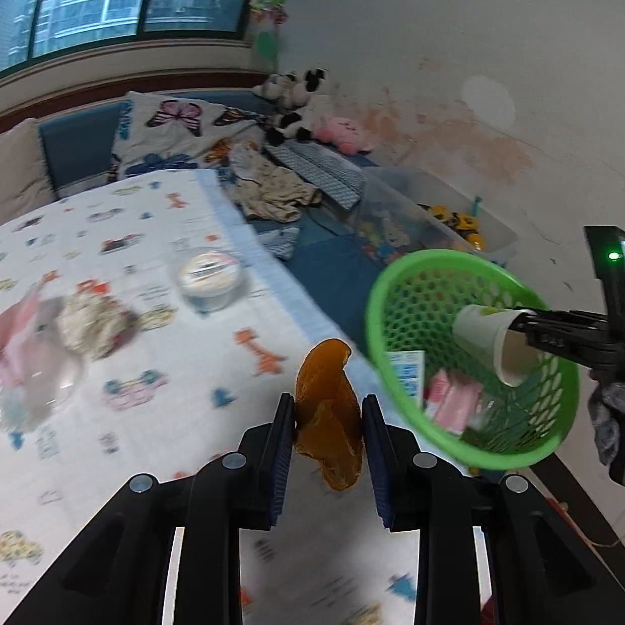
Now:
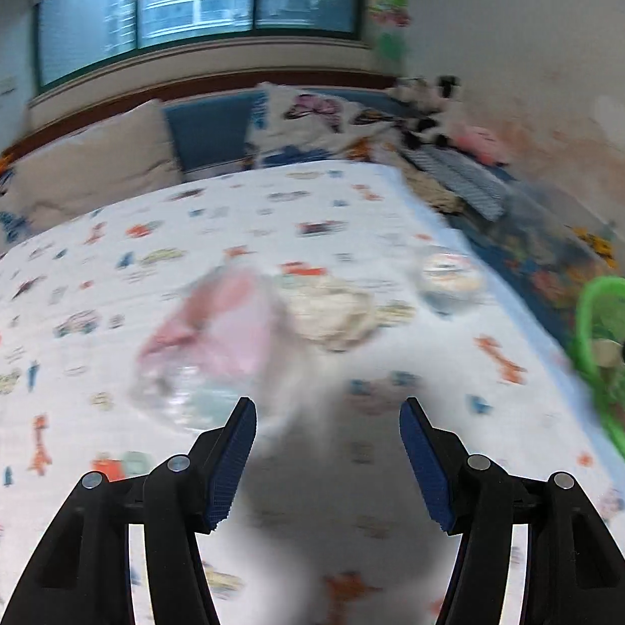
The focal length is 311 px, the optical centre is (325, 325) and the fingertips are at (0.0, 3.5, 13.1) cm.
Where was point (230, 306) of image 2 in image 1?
[21, 328]
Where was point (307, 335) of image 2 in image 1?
[70, 346]
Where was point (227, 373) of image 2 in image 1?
[11, 384]
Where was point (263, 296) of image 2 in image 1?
[37, 318]
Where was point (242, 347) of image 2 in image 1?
[18, 362]
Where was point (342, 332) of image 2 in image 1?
[88, 340]
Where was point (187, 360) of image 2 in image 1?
out of view
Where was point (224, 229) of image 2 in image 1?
[47, 256]
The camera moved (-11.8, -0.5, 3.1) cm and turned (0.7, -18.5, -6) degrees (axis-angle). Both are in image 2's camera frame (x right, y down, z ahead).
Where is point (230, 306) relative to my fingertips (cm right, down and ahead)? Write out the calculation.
In image 1: (21, 328)
Lens distortion: too large to triangulate
Estimated depth ≈ 18.1 cm
Right of the camera ≈ -5.7 cm
Down from the camera ≈ -1.2 cm
From the fingertips = (right, down, depth) - fingertips = (-5.7, -1.2, 18.1) - (0.0, 3.5, 13.1) = (-5.7, -4.7, 5.0) cm
Would the fingertips close on that exact spot? no
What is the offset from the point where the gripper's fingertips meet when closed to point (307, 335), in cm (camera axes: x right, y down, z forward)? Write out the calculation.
In image 1: (70, 346)
Lens distortion: too large to triangulate
Estimated depth ≈ 20.1 cm
Right of the camera = (x - centre x) × depth / focal length = (307 - 325) × 20.1 / 311 = -1.2 cm
Down from the camera = (y - centre y) × depth / focal length = (335 - 325) × 20.1 / 311 = 0.6 cm
From the fingertips = (right, down, depth) - fingertips = (-1.2, 0.6, 20.1) - (0.0, 3.5, 13.1) = (-1.2, -2.9, 7.0) cm
Would the fingertips close on that exact spot? no
